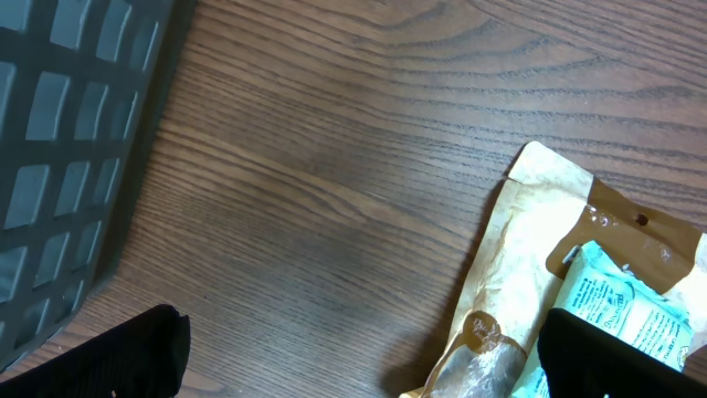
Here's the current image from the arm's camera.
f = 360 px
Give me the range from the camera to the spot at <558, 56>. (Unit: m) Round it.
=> About 0.21 m.
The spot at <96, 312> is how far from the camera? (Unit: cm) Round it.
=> Roughly 26 cm.
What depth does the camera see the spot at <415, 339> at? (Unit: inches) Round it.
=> About 9 in from the camera.
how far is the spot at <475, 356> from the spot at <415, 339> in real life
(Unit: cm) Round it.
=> Somewhere around 5 cm.
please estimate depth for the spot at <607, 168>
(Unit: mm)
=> Close to 214 mm.
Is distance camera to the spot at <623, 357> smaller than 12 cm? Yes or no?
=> Yes.
